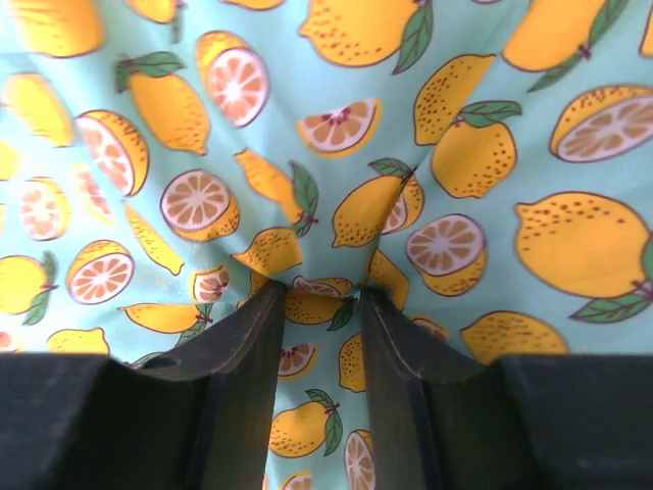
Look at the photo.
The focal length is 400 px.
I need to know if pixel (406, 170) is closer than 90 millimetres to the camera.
no
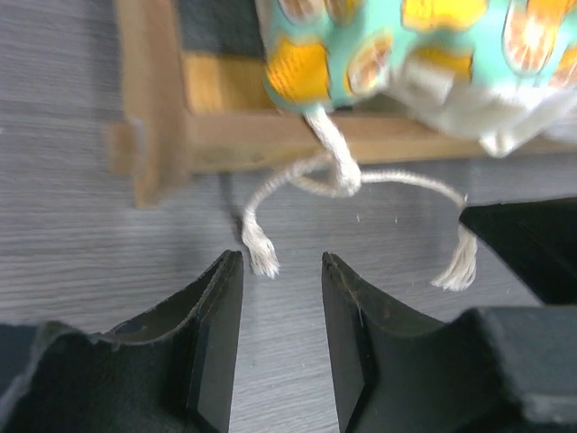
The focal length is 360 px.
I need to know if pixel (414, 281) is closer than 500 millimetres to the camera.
yes
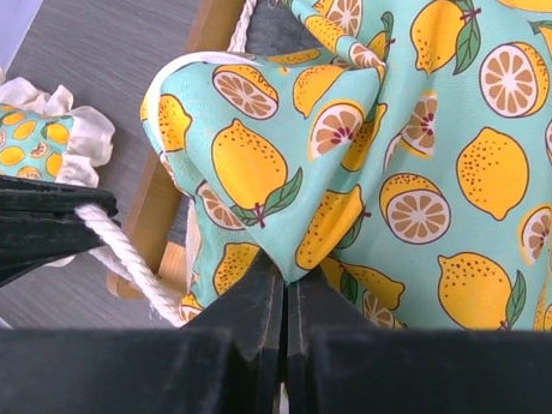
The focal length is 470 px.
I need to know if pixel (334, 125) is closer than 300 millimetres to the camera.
yes
